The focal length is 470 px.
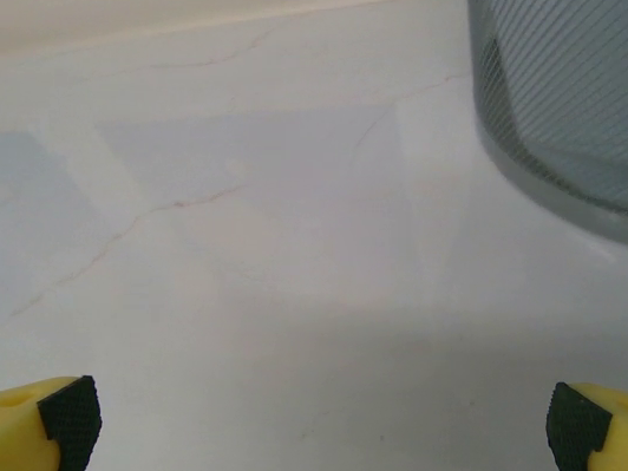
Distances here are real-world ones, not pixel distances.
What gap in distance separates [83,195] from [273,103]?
0.14m

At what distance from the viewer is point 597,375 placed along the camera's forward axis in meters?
0.16

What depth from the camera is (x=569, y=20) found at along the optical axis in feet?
0.48

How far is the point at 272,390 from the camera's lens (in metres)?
0.19

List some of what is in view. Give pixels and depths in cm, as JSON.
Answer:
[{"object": "pale table", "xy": [237, 261], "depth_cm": 23.9}, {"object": "bin", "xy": [602, 85], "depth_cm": 15.2}]

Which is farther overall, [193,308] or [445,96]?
[445,96]

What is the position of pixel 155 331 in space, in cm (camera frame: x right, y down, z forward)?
(-7.7, 4.6, 22.4)

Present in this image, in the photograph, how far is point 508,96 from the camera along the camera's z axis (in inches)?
7.80

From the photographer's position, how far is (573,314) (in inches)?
7.01

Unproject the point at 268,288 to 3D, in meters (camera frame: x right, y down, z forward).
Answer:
(-0.022, 0.025, 0.223)

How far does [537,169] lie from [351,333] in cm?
11.1

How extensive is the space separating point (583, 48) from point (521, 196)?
0.08 meters

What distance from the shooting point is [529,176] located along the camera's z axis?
21.0cm

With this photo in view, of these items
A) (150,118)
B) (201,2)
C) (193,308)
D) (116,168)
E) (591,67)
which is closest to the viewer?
(591,67)

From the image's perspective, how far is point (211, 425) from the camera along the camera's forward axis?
18.6cm

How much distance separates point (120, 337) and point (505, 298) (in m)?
0.18

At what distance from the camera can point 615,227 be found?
19.0cm

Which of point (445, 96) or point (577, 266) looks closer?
point (577, 266)
